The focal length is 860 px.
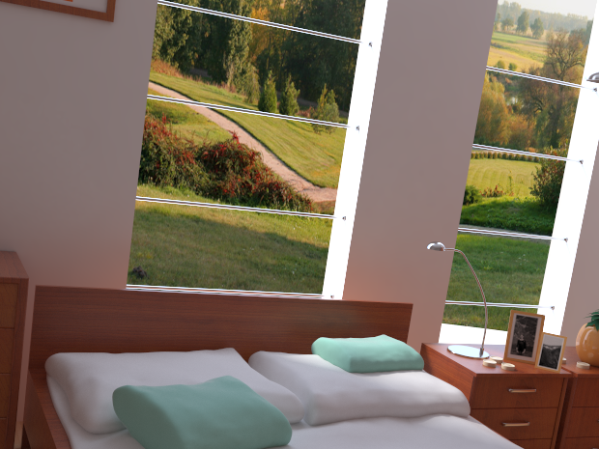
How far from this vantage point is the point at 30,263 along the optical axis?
3.02 m

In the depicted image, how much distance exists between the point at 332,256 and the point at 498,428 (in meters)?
1.01

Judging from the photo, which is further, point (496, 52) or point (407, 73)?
point (496, 52)

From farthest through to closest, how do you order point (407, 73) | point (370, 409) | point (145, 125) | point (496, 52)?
1. point (496, 52)
2. point (145, 125)
3. point (407, 73)
4. point (370, 409)

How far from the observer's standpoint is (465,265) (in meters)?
5.86

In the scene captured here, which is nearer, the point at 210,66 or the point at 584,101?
the point at 584,101

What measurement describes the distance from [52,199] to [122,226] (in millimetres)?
259

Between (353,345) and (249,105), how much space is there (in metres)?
2.75

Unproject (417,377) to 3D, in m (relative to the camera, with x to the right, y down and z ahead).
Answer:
(0.41, 0.53, 2.92)

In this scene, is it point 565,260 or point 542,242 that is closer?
point 565,260

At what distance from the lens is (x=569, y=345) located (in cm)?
407

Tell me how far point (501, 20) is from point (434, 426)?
3671 millimetres

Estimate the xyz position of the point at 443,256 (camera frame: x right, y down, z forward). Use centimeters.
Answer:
(63, 14, 369)

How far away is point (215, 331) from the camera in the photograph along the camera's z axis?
10.0ft

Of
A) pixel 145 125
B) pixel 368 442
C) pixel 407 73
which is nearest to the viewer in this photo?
pixel 368 442

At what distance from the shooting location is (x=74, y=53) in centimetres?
297

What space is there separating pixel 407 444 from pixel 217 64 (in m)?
3.31

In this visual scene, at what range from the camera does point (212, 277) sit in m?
5.52

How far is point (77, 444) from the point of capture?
7.31ft

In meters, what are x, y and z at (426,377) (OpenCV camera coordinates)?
(0.44, 0.53, 2.94)

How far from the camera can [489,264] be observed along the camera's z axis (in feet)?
19.3

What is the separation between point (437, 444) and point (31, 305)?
1.49m

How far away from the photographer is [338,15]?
5.48 meters
